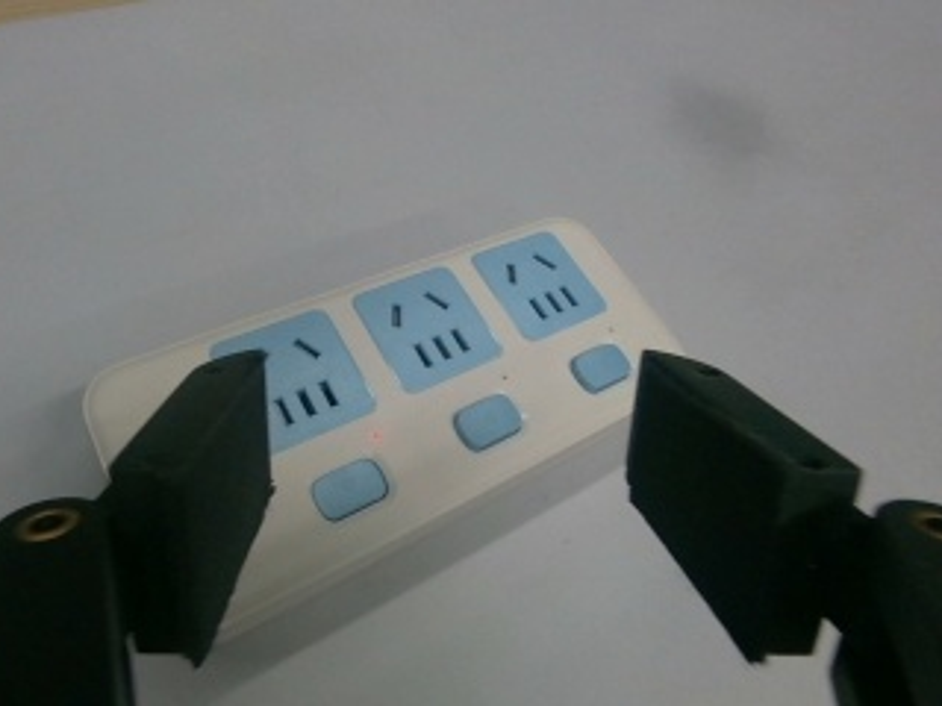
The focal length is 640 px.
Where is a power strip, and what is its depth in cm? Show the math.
Position in the image: (448, 369)
Opposite edges: (335, 293), (448, 519)
Span in pixels = √((448 - 335)² + (519 - 293)²) = 253 px
True span ≈ 7.0 cm
Distance from the camera = focal length × true span / span in pixels = 640 × 7.0 / 253 = 17.7 cm
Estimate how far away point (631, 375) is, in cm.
19.2
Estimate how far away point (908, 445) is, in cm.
23.9
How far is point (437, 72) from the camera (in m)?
0.290
